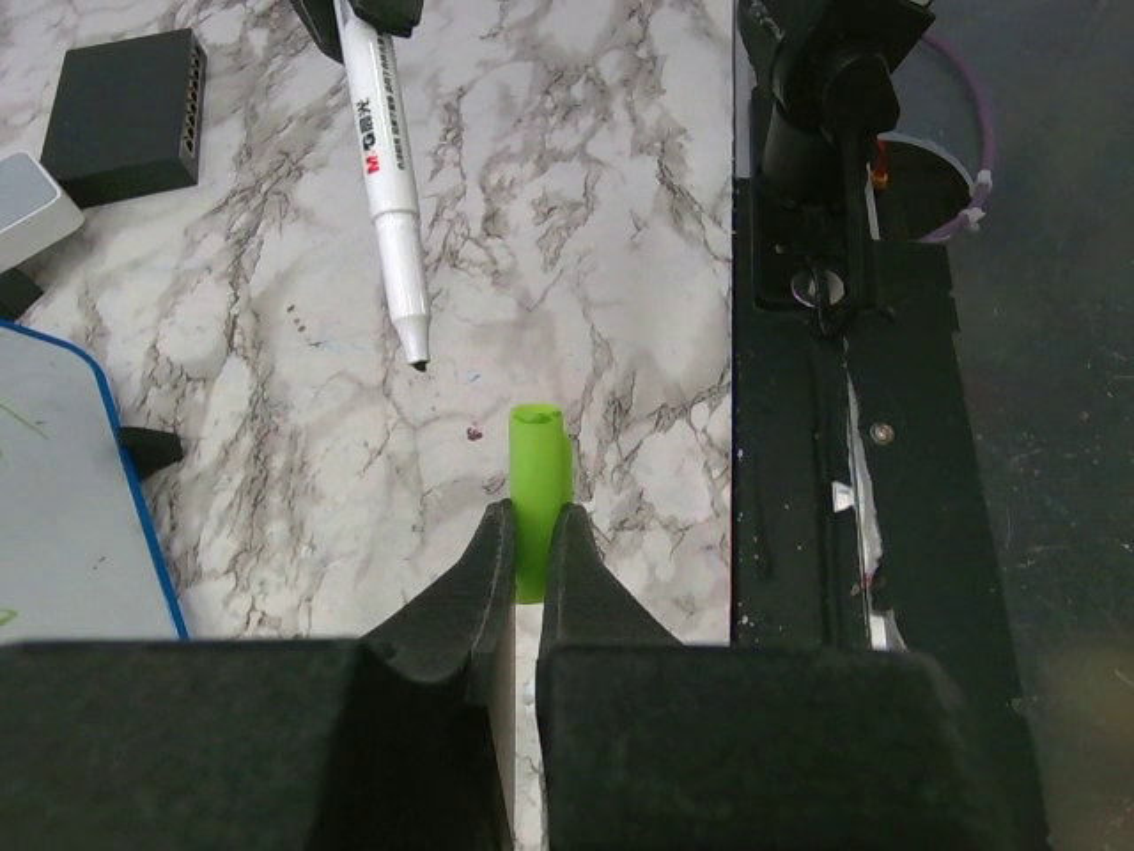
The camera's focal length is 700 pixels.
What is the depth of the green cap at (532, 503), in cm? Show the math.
Real size ~ 1.1 cm
Opposite edges: (513, 504), (568, 502)
Size in the image = sqrt((568 - 513)**2 + (504 - 502)**2) = 55 px
Depth = focal length * real size / size in the image = 700 * 1.1 / 55 = 14.0 cm
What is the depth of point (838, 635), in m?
0.319
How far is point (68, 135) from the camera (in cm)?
49.4
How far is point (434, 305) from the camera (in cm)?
42.8
